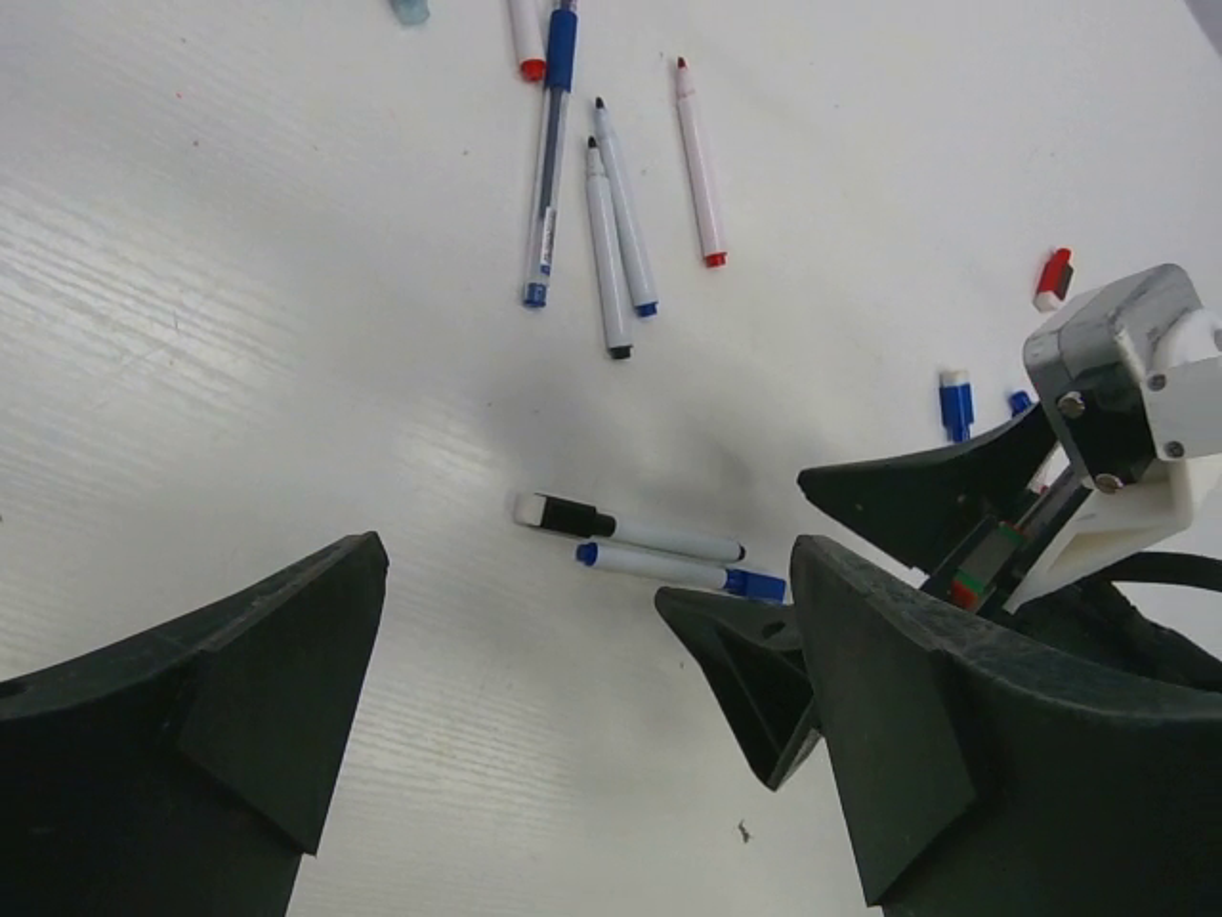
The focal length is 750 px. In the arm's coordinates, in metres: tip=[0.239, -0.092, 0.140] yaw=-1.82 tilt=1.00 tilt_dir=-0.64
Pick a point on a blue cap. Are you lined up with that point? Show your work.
Blue cap: at (753, 581)
Where the gripper would land if lowered vertically: (408, 518)
Error right in the image ≈ 0.152 m
Error up in the image ≈ -0.034 m
Image right, in the arm's axes = (cos(yaw), sin(yaw)) = (cos(-1.82), sin(-1.82)) = (-0.247, -0.969)
Image up, in the arm's axes = (-sin(yaw), cos(yaw)) = (0.969, -0.247)
Move = error right × image right + error up × image up = 0.152 × (-0.247, -0.969) + (-0.034) × (0.969, -0.247) = (-0.070, -0.139) m
New position = tip + move = (0.239, -0.092) + (-0.070, -0.139) = (0.169, -0.231) m
Distance to move = √((-0.070)² + (-0.139)²) = 0.156 m
Lined up (within 0.02 m)? 0.156 ≥ 0.02, so no
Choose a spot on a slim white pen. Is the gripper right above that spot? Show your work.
Slim white pen: at (690, 115)
Where the gripper would land if lowered vertically: (408, 518)
Error right in the image ≈ 0.117 m
Error up in the image ≈ 0.167 m
Image right, in the arm's axes = (cos(yaw), sin(yaw)) = (cos(-1.82), sin(-1.82)) = (-0.247, -0.969)
Image up, in the arm's axes = (-sin(yaw), cos(yaw)) = (0.969, -0.247)
Move = error right × image right + error up × image up = 0.117 × (-0.247, -0.969) + 0.167 × (0.969, -0.247) = (0.133, -0.155) m
New position = tip + move = (0.239, -0.092) + (0.133, -0.155) = (0.372, -0.247) m
Distance to move = √(0.133² + (-0.155)²) = 0.204 m
Lined up (within 0.02 m)? 0.204 ≥ 0.02, so no
